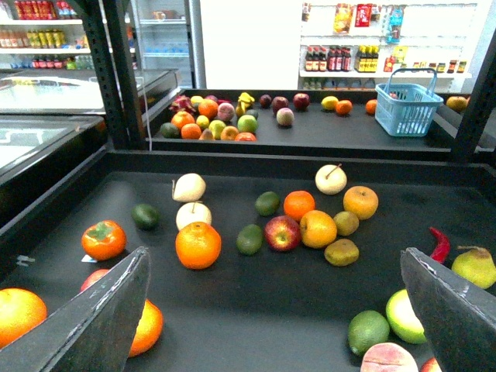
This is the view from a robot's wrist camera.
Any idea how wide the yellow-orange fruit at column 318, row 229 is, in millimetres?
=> Approx. 83 millimetres.
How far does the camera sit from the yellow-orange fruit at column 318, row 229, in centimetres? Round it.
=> Approx. 70 centimetres.
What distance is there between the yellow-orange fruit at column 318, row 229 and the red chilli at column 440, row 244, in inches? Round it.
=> Approx. 11 inches.
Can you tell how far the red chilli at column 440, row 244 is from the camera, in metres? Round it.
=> Approx. 0.71 metres.
